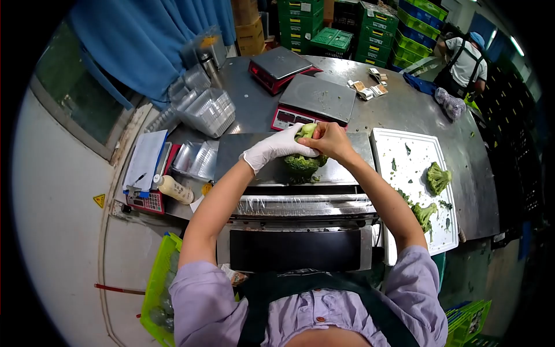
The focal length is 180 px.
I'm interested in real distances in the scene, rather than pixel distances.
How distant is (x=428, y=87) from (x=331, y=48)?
1.080 meters

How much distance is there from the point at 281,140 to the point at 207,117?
41.2cm

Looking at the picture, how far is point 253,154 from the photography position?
33.3 centimetres

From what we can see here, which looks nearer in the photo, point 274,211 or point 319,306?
point 319,306

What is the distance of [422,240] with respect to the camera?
0.840 feet

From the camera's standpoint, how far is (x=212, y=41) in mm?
758

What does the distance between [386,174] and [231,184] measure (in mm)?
565

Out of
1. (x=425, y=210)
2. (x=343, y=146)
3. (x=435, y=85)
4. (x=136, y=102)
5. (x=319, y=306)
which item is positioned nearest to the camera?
(x=319, y=306)

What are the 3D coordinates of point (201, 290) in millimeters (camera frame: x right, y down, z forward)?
(-117, 161, 196)

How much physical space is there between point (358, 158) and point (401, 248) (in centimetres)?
20.5

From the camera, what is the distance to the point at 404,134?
26.09 inches

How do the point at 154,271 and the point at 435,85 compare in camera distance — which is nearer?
the point at 154,271

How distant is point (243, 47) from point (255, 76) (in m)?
1.019

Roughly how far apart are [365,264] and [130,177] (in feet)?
3.211

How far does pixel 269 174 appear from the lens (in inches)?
20.01

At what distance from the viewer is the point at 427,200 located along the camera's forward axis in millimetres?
546

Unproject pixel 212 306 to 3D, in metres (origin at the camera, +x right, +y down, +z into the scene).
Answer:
(-0.101, 0.180, 0.186)

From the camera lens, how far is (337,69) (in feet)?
2.895

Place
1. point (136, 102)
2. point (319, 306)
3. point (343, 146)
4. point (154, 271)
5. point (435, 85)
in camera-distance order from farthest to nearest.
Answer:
point (435, 85) → point (136, 102) → point (154, 271) → point (343, 146) → point (319, 306)

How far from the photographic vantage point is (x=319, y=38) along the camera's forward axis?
1.434 metres

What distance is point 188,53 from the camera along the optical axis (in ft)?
2.564

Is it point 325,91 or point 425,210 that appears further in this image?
point 325,91

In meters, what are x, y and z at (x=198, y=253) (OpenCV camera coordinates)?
(-0.141, 0.126, 0.252)
